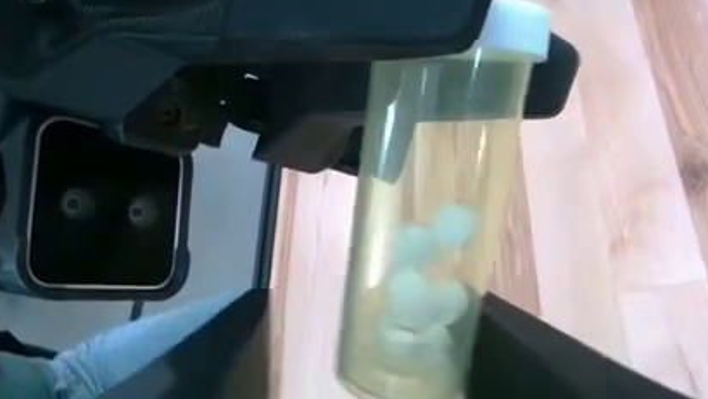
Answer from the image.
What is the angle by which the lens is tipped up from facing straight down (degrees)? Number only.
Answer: 46
